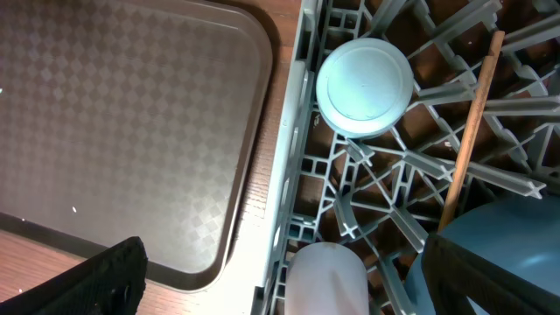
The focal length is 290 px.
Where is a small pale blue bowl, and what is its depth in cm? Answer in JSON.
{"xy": [366, 78], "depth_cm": 16.8}
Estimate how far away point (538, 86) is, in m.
0.228
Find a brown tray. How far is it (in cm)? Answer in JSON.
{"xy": [135, 77], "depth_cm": 29.8}
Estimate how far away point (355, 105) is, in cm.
17.2
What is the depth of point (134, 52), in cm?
29.4
